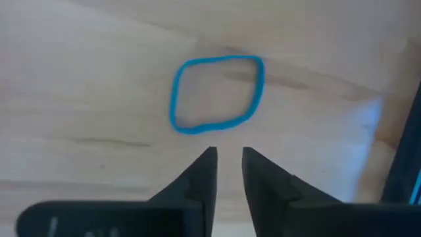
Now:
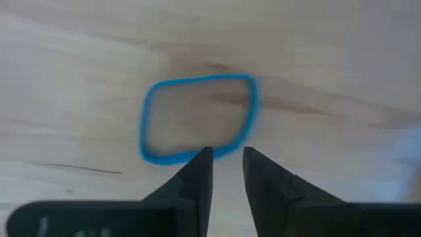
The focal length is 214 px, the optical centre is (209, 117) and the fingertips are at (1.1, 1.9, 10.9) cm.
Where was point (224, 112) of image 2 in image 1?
[238, 89]
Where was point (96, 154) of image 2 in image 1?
[131, 128]
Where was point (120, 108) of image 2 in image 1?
[154, 84]
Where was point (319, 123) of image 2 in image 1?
[308, 97]
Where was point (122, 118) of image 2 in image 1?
[156, 93]
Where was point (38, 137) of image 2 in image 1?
[80, 113]
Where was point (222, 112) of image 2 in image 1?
[236, 88]
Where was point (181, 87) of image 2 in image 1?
[205, 66]
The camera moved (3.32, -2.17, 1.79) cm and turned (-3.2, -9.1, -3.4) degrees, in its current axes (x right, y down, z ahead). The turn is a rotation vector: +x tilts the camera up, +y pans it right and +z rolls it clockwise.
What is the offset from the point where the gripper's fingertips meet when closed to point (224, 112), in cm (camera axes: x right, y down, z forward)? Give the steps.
In image 1: (238, 89)
Lens distortion: small
Corrected for the turn = (238, 89) rotated by (3.2, 9.1, 3.4) degrees = (276, 78)
Parallax in x = 276 − 224 = 52 px
Pixels from centre = 276 − 209 = 67 px
Depth = (focal length × move right − pixels from centre × move ahead) ÷ parallax = (214 × 3.32 − 67 × 1.79) ÷ 52 = (710.48 − 119.93) ÷ 52 = 590.55 ÷ 52 = 11.4 cm
Right of the camera = (x − centre x) × depth ÷ focal length = (224 − 209) × 11.4 ÷ 214 = 0.8 cm
Down from the camera = (y − centre y) × depth ÷ focal length = (112 − 117) × 11.4 ÷ 214 = -0.3 cm
From the fingertips = (right, down, depth) − fingertips = (0.8, -0.3, 11.4) − (1.1, 1.9, 10.9) = (-0.3, -2.2, 0.5) cm
If I closed now, would that point be between the fingertips? no
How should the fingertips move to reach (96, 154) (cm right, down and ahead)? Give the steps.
In image 1: (131, 128)
Lens distortion: small
Corrected for the turn = (131, 128) rotated by (3.2, 9.1, 3.4) degrees = (168, 112)
Parallax in x = 168 − 96 = 72 px
Pixels from centre = 168 − 209 = -41 px
Depth = (focal length × move right − pixels from centre × move ahead) ÷ parallax = (214 × 3.32 − (-41) × 1.79) ÷ 72 = (710.48 − (-73.39)) ÷ 72 = 783.87 ÷ 72 = 10.9 cm
Right of the camera = (x − centre x) × depth ÷ focal length = (96 − 209) × 10.9 ÷ 214 = -5.8 cm
Down from the camera = (y − centre y) × depth ÷ focal length = (154 − 117) × 10.9 ÷ 214 = 1.9 cm
From the fingertips = (right, down, depth) − fingertips = (-5.8, 1.9, 10.9) − (1.1, 1.9, 10.9) = (-6.9, 0.0, 0.0) cm
If I closed now, would that point be between the fingertips? no
